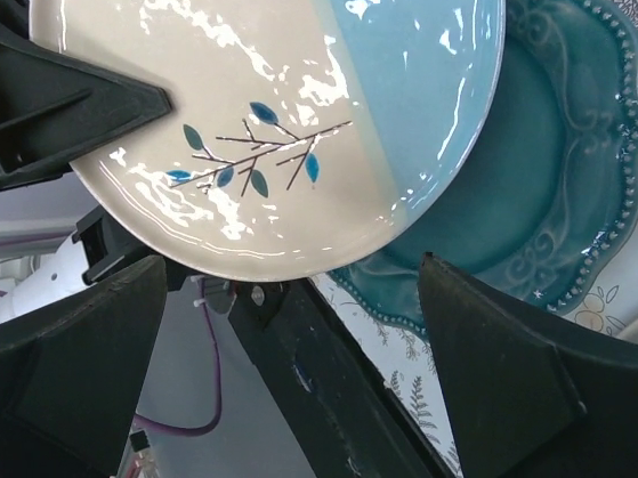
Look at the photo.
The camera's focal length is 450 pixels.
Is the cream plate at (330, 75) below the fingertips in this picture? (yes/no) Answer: no
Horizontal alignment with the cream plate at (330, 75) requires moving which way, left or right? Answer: right
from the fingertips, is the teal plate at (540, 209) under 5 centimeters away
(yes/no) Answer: no
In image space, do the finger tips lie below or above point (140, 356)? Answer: above
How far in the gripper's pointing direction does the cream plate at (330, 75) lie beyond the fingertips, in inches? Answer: about 3 inches
